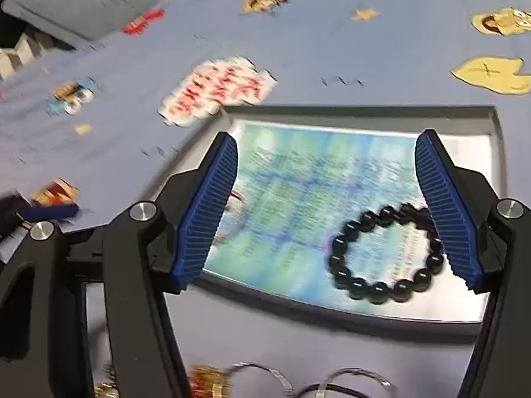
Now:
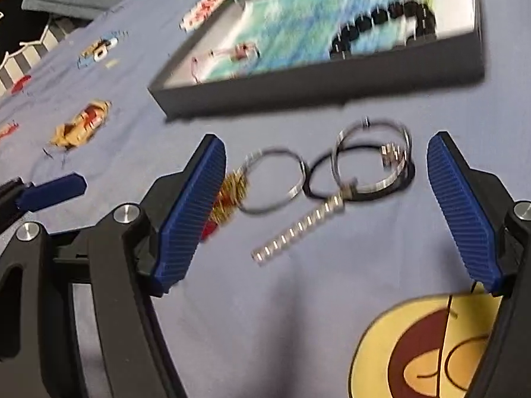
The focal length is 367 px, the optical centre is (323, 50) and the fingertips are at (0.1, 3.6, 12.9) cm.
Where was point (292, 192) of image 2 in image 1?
out of view
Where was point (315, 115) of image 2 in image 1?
[303, 332]
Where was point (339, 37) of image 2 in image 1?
[338, 237]
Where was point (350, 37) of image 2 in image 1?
[349, 238]
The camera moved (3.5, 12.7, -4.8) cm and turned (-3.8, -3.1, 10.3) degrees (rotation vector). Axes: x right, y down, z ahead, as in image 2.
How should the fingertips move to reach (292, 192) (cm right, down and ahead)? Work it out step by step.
In image 1: out of view, so can't triangulate
Estimated depth ≈ 19.5 cm
Right of the camera ≈ -1.7 cm
Down from the camera ≈ 8.0 cm
Offset = (right, down, depth) − fingertips = (-1.7, 8.0, 19.5) − (0.1, 3.6, 12.9) = (-1.8, 4.4, 6.6) cm
Would the fingertips close on that exact spot? no
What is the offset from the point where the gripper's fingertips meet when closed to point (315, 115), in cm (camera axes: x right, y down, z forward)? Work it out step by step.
In image 1: (303, 332)
Lens distortion: too large to triangulate
Estimated depth ≈ 24.5 cm
Right of the camera = (x − centre x) × depth ÷ focal length = (315 − 323) × 24.5 ÷ 367 = -0.5 cm
Down from the camera = (y − centre y) × depth ÷ focal length = (115 − 50) × 24.5 ÷ 367 = 4.3 cm
Offset = (right, down, depth) − fingertips = (-0.5, 4.3, 24.5) − (0.1, 3.6, 12.9) = (-0.6, 0.7, 11.6) cm
Would the fingertips close on that exact spot? no
